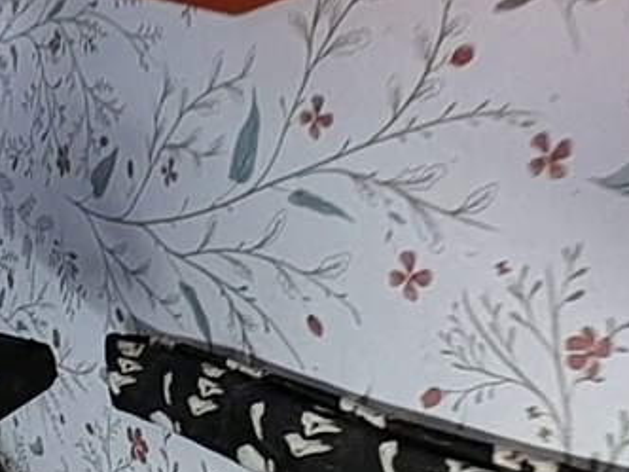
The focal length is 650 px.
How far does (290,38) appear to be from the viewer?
21.9cm

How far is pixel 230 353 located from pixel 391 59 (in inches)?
4.96

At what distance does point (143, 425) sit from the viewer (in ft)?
0.953

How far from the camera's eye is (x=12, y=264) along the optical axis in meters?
0.403

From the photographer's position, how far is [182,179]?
0.265 metres

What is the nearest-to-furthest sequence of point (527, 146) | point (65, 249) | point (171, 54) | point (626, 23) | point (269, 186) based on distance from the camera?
point (626, 23) → point (527, 146) → point (269, 186) → point (171, 54) → point (65, 249)

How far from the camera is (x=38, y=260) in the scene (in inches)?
14.56

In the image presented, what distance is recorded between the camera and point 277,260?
0.742 ft

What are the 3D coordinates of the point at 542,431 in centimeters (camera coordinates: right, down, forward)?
(6.1, 5.1, 15.9)

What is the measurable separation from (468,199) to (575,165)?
0.032 meters

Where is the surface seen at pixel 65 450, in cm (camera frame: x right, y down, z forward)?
(-14.5, 13.0, 35.2)

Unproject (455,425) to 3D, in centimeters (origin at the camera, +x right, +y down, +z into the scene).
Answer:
(4.1, 5.4, 17.7)

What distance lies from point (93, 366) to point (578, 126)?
26.8cm

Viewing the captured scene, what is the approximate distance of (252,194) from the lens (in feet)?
0.768

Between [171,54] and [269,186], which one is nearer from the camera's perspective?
[269,186]

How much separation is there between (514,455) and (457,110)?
0.095 meters

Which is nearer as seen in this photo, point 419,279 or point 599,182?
point 599,182

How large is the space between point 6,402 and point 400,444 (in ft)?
0.507

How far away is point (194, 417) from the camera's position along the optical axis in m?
0.243

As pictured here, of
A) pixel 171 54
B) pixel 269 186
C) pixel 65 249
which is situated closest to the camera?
pixel 269 186

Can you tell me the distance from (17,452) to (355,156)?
35.8 cm

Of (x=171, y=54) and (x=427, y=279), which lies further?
(x=171, y=54)

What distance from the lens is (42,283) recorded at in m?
0.367
